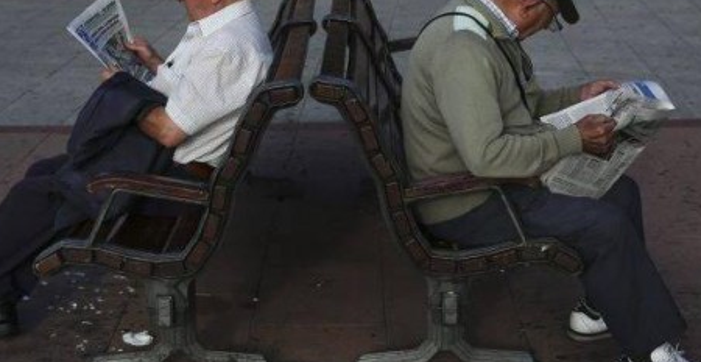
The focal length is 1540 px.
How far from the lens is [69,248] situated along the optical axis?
4.52 metres

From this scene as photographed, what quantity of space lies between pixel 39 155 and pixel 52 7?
190 inches

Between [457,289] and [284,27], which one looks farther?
[284,27]

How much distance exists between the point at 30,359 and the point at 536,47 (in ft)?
19.1

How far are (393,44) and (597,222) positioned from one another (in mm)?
2309

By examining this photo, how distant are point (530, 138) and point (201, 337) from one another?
133 cm

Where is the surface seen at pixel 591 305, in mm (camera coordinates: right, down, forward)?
(754, 388, 4820)

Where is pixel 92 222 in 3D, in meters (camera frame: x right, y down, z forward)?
(-0.79, 0.13, 4.72)

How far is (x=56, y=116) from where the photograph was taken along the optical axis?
8220 mm

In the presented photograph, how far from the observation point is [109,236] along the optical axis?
465 centimetres

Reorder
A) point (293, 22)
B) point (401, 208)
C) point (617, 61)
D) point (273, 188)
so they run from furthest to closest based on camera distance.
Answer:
point (617, 61)
point (273, 188)
point (293, 22)
point (401, 208)

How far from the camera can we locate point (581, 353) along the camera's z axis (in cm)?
488

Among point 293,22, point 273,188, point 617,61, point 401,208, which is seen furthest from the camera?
point 617,61

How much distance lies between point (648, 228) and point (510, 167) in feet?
6.28

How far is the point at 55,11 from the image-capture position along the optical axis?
11.8m

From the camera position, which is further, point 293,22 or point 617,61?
point 617,61

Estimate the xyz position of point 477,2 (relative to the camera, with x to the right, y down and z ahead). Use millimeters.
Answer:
(380, -533, 4592)

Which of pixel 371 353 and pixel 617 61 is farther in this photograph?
pixel 617 61

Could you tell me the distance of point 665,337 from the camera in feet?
14.6

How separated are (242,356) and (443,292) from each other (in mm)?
649

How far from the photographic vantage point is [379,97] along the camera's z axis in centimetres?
535

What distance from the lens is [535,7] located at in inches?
179

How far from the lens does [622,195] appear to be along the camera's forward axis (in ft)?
16.1
